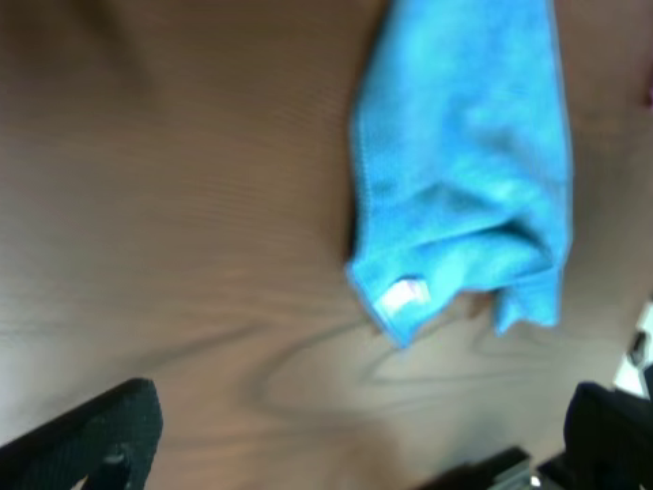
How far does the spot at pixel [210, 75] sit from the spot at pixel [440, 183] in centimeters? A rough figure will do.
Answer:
15
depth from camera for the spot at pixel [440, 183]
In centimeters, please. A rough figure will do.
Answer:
28
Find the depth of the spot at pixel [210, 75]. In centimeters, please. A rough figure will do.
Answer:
19
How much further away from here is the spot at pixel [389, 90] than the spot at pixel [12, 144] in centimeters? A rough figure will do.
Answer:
7
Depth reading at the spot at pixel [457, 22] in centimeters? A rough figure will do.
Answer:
24
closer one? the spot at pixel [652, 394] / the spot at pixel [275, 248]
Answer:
spot at pixel [275, 248]
